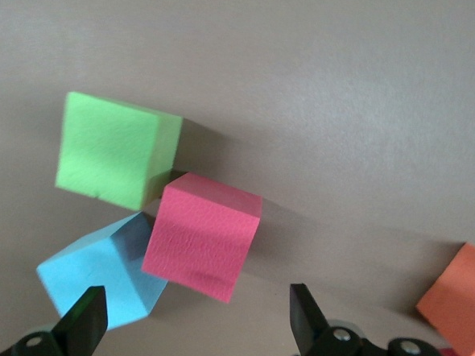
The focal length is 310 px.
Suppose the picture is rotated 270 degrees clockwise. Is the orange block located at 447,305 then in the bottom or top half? top
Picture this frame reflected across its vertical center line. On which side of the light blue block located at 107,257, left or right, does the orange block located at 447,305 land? left
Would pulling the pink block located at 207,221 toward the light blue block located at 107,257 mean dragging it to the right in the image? no
